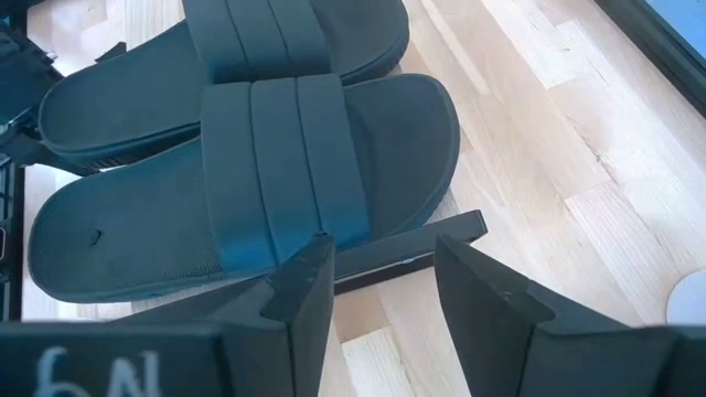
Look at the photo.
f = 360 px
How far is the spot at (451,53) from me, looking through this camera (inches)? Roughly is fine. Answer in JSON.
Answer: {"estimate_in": 16}
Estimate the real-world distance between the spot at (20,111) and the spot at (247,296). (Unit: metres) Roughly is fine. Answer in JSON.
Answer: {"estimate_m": 0.32}
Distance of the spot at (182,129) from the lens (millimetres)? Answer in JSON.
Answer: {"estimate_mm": 218}
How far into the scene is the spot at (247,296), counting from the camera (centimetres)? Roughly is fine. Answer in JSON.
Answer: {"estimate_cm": 7}
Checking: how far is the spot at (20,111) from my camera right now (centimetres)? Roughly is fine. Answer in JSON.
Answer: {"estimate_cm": 27}
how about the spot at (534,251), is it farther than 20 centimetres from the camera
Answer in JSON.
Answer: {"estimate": true}
